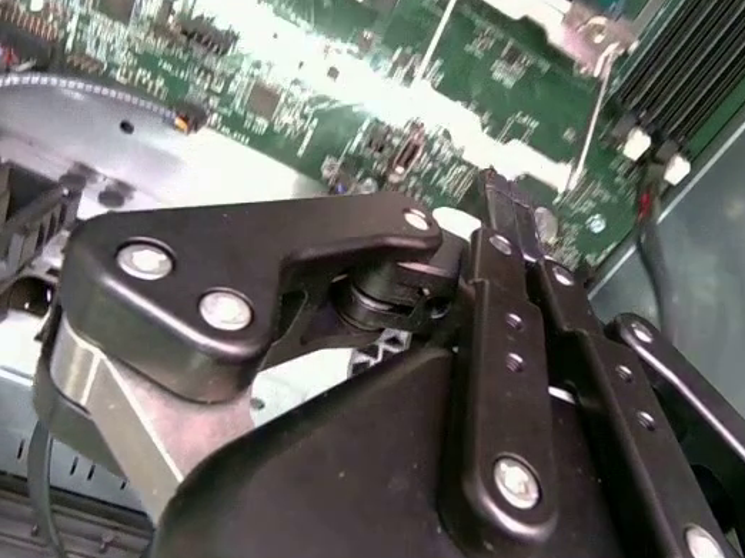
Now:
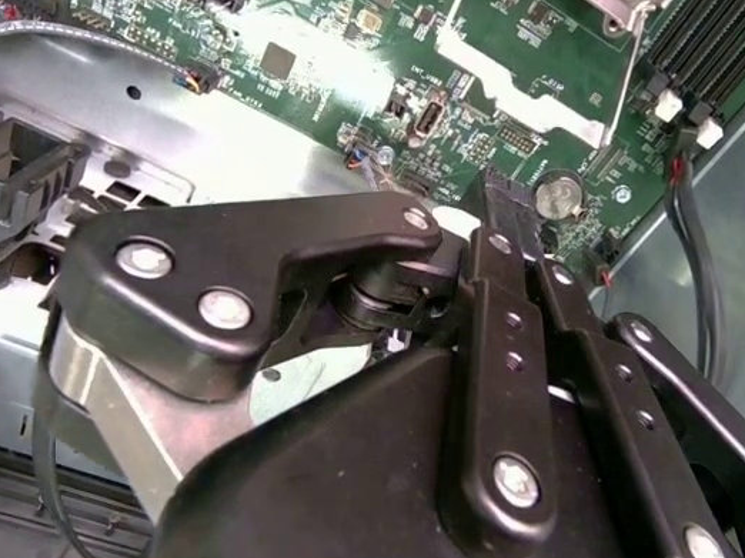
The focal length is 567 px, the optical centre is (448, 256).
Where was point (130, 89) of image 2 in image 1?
[123, 124]
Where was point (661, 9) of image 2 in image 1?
[628, 53]
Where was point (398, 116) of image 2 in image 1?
[379, 151]
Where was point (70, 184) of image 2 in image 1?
[65, 221]
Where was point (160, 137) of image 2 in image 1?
[152, 169]
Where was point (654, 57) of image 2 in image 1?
[624, 96]
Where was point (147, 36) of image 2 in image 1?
[138, 77]
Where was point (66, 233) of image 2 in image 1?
[61, 263]
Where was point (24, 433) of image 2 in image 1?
[21, 456]
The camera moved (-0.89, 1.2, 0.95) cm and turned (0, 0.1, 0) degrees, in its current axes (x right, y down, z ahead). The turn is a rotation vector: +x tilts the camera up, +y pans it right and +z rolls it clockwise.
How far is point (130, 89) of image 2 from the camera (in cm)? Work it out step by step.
Match in image 1: (123, 124)
Lens distortion: small
Corrected for the turn = (123, 124) rotated by (0, -0.1, 0) degrees = (122, 124)
Shift in y = 124 - 89 = 35 px
Pixels from centre = 124 - 256 = -132 px
Depth = (focal length * move down - pixels from centre * move ahead) / shift = (567 * 1.2 - (-132) * 0.95) / 35 = (680.4 - (-125.4)) / 35 = 805.8 / 35 = 23.0 cm
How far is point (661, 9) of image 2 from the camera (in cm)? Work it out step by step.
Match in image 1: (628, 53)
Lens distortion: small
Corrected for the turn = (628, 53) rotated by (0, -0.1, 0) degrees = (627, 53)
Shift in y = 53 - 9 = 44 px
Pixels from centre = 53 - 256 = -203 px
Depth = (focal length * move down - pixels from centre * move ahead) / shift = (567 * 1.2 - (-203) * 0.95) / 44 = (680.4 - (-192.85)) / 44 = 873.25 / 44 = 19.8 cm
